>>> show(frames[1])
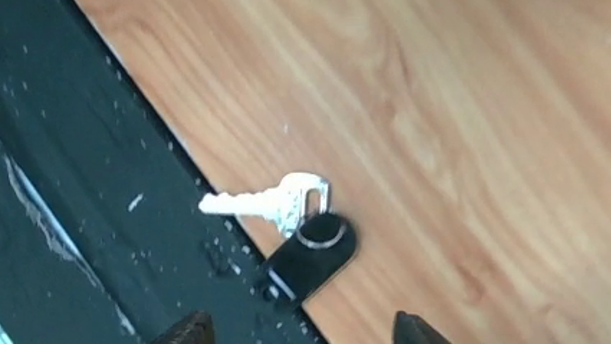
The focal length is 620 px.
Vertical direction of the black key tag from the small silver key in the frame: down
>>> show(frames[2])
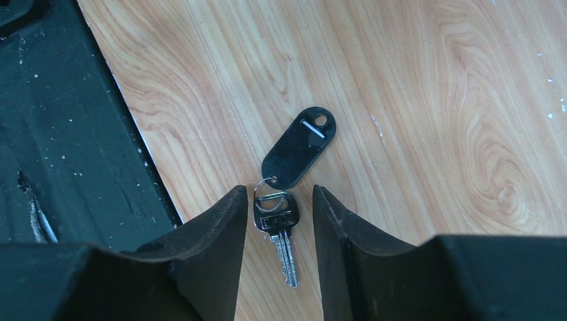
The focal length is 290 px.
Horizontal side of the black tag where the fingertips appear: left
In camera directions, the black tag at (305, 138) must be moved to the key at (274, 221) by 17 mm to the left, 44 mm down and 3 mm forward.
